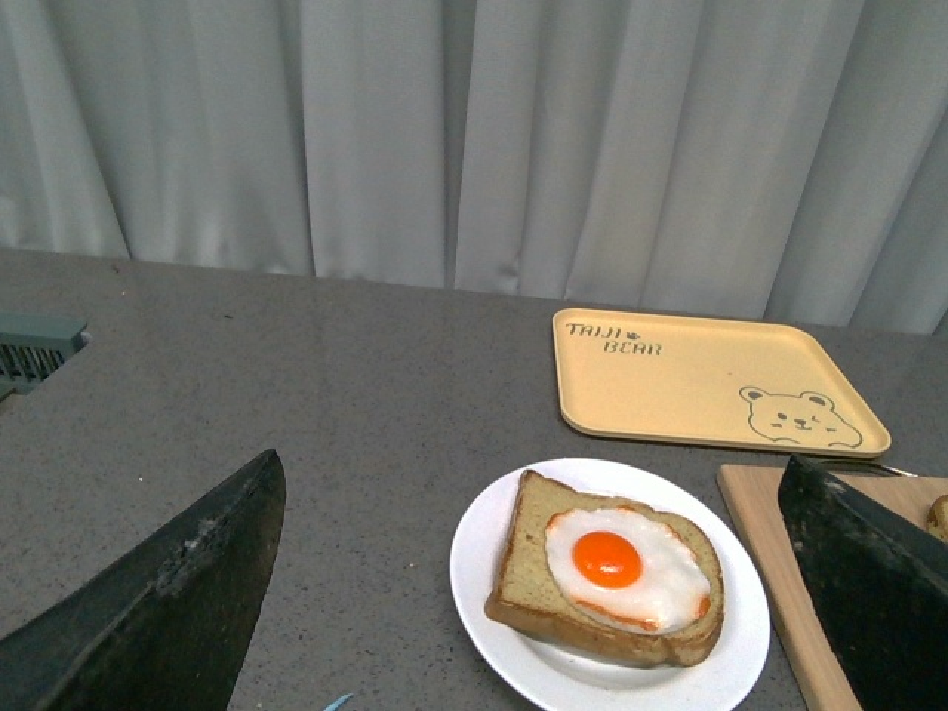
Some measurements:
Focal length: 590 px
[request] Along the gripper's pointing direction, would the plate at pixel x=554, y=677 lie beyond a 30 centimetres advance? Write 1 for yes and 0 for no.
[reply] 0
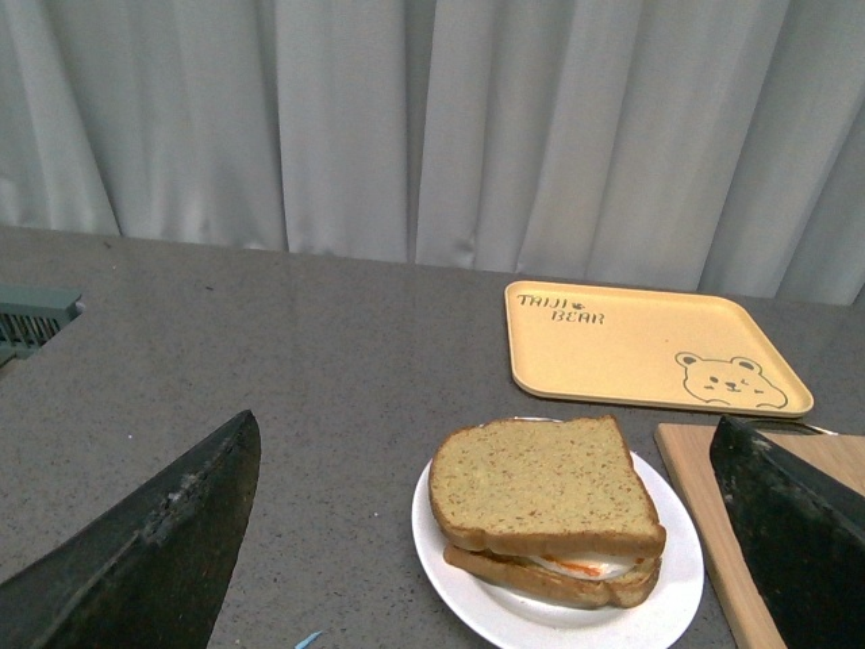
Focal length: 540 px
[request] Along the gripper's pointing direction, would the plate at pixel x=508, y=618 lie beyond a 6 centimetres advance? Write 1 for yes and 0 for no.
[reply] 1
